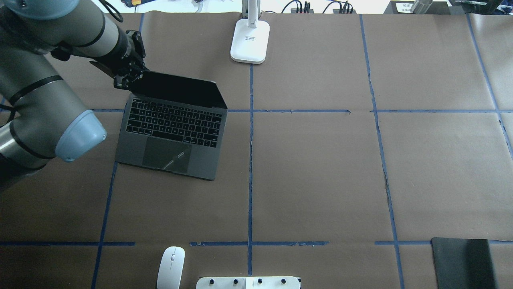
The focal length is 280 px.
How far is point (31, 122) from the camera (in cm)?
38.1
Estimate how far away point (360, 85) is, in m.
0.94
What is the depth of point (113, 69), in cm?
53.1
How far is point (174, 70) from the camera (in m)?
0.95
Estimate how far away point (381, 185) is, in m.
0.82
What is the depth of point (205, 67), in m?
0.95
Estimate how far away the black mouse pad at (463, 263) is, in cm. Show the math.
Edges: (434, 263), (492, 263)
Actual size ≈ 14.6 cm
Size in pixels = 492 − 434 = 58 px
Distance from the camera = focal length × actual size / size in pixels = 280 × 14.6 / 58 = 70.5 cm
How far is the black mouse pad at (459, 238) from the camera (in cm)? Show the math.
Edges: (431, 238), (487, 239)
Actual size ≈ 14.6 cm
Size in pixels = √((487 − 431)² + (239 − 238)²) = 56 px
Distance from the camera = focal length × actual size / size in pixels = 280 × 14.6 / 56 = 73.0 cm
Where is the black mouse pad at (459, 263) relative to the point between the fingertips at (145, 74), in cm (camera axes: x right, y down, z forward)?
80.3, 48.3, 8.1
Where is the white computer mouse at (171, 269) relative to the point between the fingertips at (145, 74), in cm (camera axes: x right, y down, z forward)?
4.8, 48.1, 4.2
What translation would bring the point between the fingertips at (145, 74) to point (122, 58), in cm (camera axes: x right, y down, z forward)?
2.0, 1.1, -15.5
